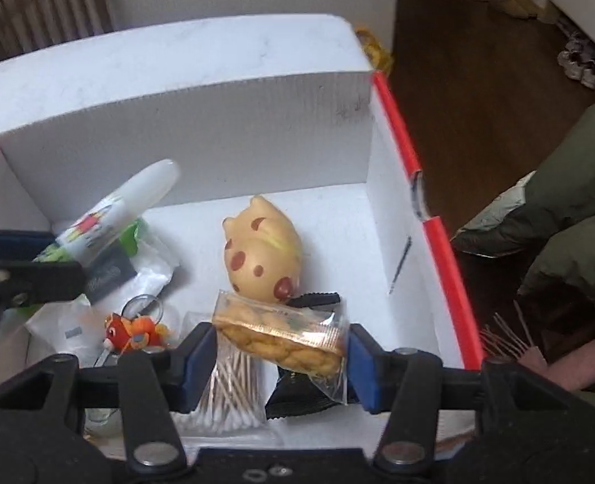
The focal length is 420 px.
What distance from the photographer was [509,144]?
139.0cm

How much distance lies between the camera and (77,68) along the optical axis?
0.472 m

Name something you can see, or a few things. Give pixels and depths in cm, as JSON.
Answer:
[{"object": "orange keychain", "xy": [132, 329], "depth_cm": 24.2}, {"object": "box", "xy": [235, 130], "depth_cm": 27.8}, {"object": "pen", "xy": [122, 203], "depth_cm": 17.8}, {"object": "yellow spotted toy", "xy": [262, 248], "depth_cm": 24.2}, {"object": "wooden chair", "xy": [41, 1], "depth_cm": 94.2}]

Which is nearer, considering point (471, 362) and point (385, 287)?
point (471, 362)

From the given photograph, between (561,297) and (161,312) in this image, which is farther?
(561,297)

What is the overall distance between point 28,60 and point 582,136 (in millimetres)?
780

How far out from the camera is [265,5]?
1.136 metres

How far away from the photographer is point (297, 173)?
12.52 inches

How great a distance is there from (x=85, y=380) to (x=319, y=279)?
0.723 ft

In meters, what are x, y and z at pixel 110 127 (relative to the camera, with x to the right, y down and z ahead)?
(-0.127, -0.077, 0.259)

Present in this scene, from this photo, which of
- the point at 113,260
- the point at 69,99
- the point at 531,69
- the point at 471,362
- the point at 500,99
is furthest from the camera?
the point at 531,69

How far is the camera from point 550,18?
190.2cm

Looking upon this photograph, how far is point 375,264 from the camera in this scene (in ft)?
0.971

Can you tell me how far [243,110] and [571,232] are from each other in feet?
1.295

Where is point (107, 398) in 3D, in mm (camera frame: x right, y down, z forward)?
(-41, 34, 80)

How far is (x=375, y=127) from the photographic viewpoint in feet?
0.888

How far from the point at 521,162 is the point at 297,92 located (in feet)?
4.475

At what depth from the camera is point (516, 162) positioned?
1.343 m
